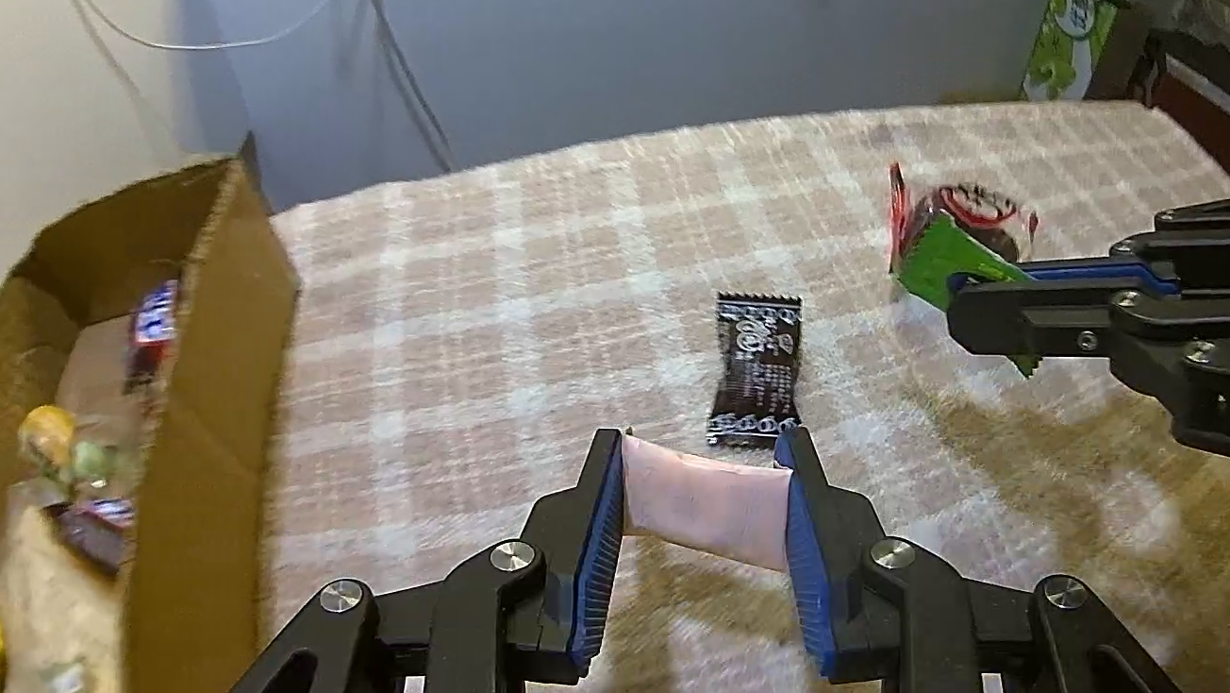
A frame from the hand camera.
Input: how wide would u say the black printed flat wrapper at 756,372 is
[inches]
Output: Around 0.9 in.
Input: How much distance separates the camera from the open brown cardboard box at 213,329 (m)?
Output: Around 0.123 m.
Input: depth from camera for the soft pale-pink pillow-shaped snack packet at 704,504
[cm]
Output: Around 10.3 cm.
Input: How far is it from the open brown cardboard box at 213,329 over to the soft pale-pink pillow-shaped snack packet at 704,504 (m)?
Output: Around 0.145 m.
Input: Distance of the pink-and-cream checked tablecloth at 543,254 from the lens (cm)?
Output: Around 21.2 cm.
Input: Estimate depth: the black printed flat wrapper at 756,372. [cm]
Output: Around 17.1 cm.
